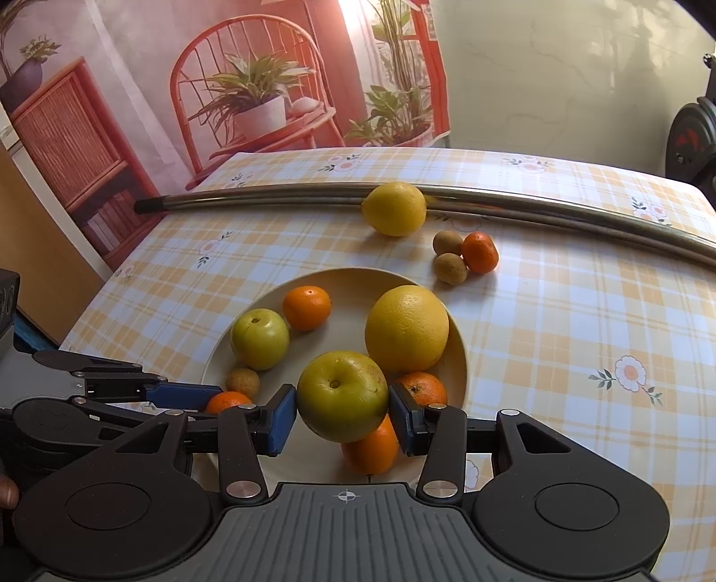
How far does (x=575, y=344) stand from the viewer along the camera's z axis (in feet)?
0.69

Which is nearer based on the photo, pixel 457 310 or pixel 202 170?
pixel 457 310

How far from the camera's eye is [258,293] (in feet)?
1.10

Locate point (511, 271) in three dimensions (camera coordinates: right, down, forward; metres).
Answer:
(0.149, -0.037, 0.270)

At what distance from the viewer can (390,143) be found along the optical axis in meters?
1.00

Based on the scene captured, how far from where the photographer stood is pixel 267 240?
392 mm

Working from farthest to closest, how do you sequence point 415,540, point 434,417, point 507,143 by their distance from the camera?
point 507,143 → point 434,417 → point 415,540

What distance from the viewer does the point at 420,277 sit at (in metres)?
0.29

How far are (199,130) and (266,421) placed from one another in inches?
31.10

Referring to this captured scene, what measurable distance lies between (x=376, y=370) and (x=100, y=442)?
0.410ft

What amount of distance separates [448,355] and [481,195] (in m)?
0.19

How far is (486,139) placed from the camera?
1.19 m

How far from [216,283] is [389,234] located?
0.20 m

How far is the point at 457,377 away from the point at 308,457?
0.11 m

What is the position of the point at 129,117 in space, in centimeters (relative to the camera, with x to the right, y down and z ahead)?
(-47.0, -42.8, 52.6)

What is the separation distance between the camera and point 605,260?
245 millimetres

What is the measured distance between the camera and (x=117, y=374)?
185mm

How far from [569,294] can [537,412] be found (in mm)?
114

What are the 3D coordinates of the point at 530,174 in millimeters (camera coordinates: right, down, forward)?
(243, -180, 358)

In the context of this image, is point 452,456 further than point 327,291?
No

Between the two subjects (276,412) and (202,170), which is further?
(202,170)

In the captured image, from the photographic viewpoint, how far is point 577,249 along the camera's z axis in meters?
0.26

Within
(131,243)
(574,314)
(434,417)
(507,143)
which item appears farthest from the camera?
(507,143)
